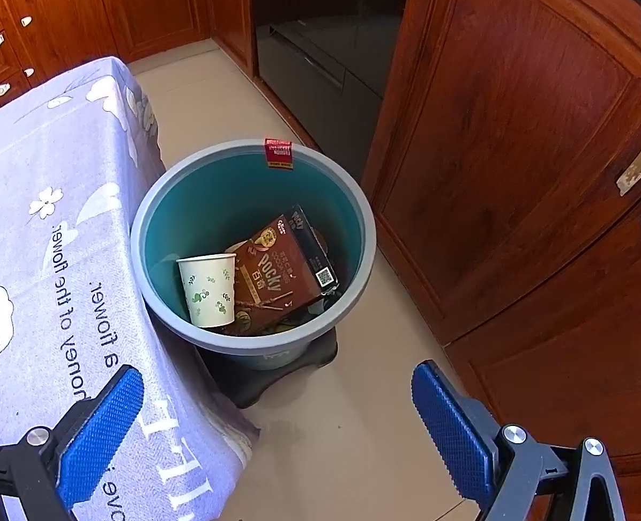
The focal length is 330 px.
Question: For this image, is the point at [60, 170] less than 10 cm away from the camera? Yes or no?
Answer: No.

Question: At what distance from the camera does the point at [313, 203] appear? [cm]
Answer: 39.7

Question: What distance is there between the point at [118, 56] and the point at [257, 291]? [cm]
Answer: 133.0

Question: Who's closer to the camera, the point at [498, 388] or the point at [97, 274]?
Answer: point at [97, 274]

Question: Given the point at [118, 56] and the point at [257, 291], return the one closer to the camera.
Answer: point at [257, 291]

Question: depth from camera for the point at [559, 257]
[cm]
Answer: 32.2

